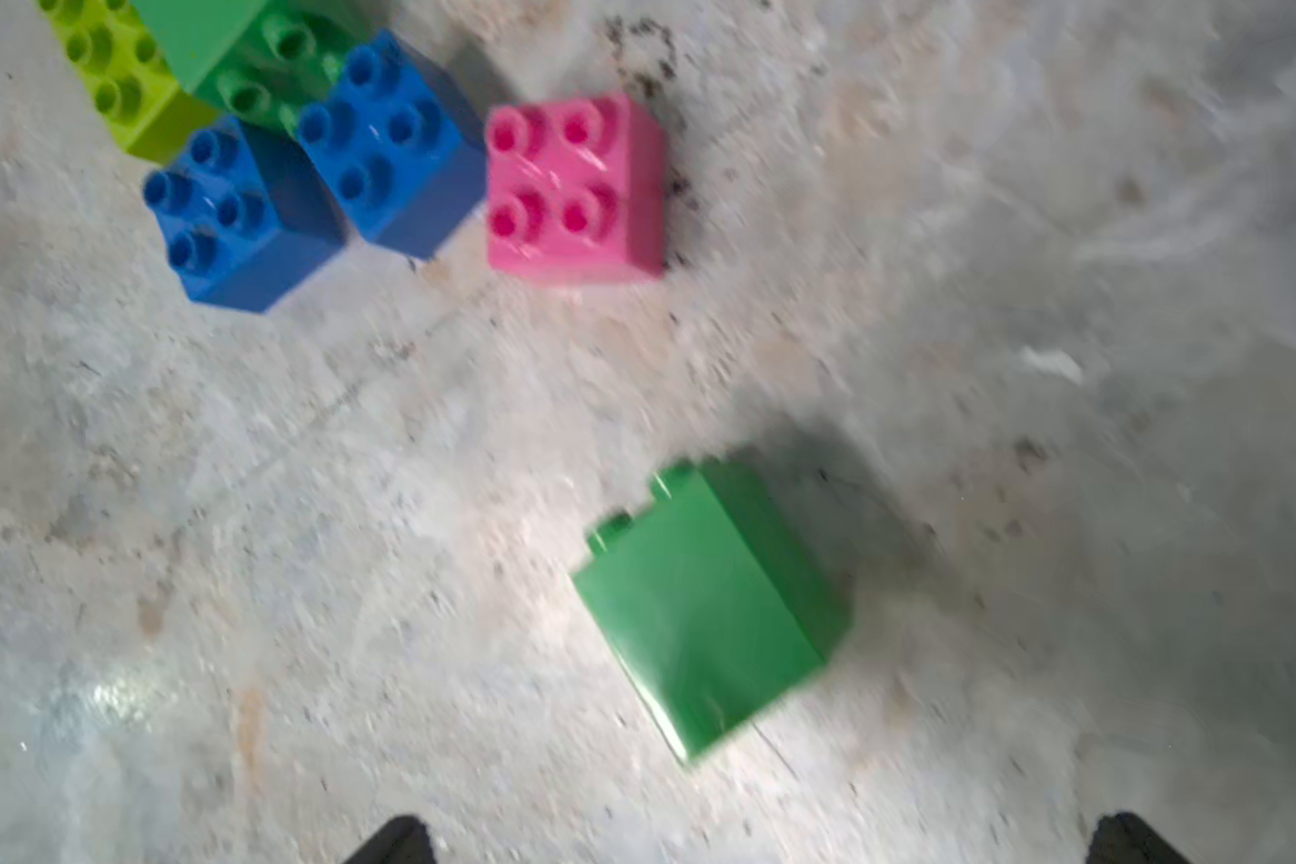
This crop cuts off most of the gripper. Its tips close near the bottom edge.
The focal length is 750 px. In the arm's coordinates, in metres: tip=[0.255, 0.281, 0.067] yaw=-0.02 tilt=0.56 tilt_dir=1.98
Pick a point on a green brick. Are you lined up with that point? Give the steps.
Green brick: at (720, 613)
Spot straight below the gripper: (825, 707)
Offset right in the picture ~ -0.013 m
Offset up in the picture ~ 0.023 m
Picture right, in the arm's axes = (cos(yaw), sin(yaw)) = (cos(-0.02), sin(-0.02)) = (1.000, -0.020)
Picture up, in the arm's axes = (-sin(yaw), cos(yaw)) = (0.020, 1.000)
Move = offset right * picture right + offset up * picture up = -0.013 * (1.000, -0.020) + 0.023 * (0.020, 1.000) = (-0.013, 0.023) m
New position = tip + move = (0.255, 0.281) + (-0.013, 0.023) = (0.242, 0.304) m
Length of the move = sqrt((-0.013)**2 + 0.023**2) = 0.026 m
Lined up (within 0.02 m)? 0.026 >= 0.02, so no
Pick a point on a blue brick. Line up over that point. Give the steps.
Blue brick: at (239, 201)
Spot straight below the gripper: (825, 707)
Offset right in the picture ~ -0.132 m
Offset up in the picture ~ 0.101 m
Picture right, in the arm's axes = (cos(yaw), sin(yaw)) = (cos(-0.02), sin(-0.02)) = (1.000, -0.020)
Picture up, in the arm's axes = (-sin(yaw), cos(yaw)) = (0.020, 1.000)
Move = offset right * picture right + offset up * picture up = -0.132 * (1.000, -0.020) + 0.101 * (0.020, 1.000) = (-0.130, 0.104) m
New position = tip + move = (0.255, 0.281) + (-0.130, 0.104) = (0.125, 0.385) m
Length of the move = sqrt((-0.130)**2 + 0.104**2) = 0.166 m
Lined up before moving (within 0.02 m)? 0.166 >= 0.02, so no
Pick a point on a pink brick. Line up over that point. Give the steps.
Pink brick: at (572, 154)
Spot straight below the gripper: (825, 707)
Offset right in the picture ~ -0.049 m
Offset up in the picture ~ 0.105 m
Picture right, in the arm's axes = (cos(yaw), sin(yaw)) = (cos(-0.02), sin(-0.02)) = (1.000, -0.020)
Picture up, in the arm's axes = (-sin(yaw), cos(yaw)) = (0.020, 1.000)
Move = offset right * picture right + offset up * picture up = -0.049 * (1.000, -0.020) + 0.105 * (0.020, 1.000) = (-0.047, 0.106) m
New position = tip + move = (0.255, 0.281) + (-0.047, 0.106) = (0.208, 0.387) m
Length of the move = sqrt((-0.047)**2 + 0.106**2) = 0.116 m
Lined up before moving (within 0.02 m)? 0.116 >= 0.02, so no
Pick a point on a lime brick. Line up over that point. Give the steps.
Lime brick: at (150, 113)
Spot straight below the gripper: (825, 707)
Offset right in the picture ~ -0.163 m
Offset up in the picture ~ 0.125 m
Picture right, in the arm's axes = (cos(yaw), sin(yaw)) = (cos(-0.02), sin(-0.02)) = (1.000, -0.020)
Picture up, in the arm's axes = (-sin(yaw), cos(yaw)) = (0.020, 1.000)
Move = offset right * picture right + offset up * picture up = -0.163 * (1.000, -0.020) + 0.125 * (0.020, 1.000) = (-0.161, 0.128) m
New position = tip + move = (0.255, 0.281) + (-0.161, 0.128) = (0.094, 0.409) m
Length of the move = sqrt((-0.161)**2 + 0.128**2) = 0.206 m
Lined up before moving (within 0.02 m)? 0.206 >= 0.02, so no
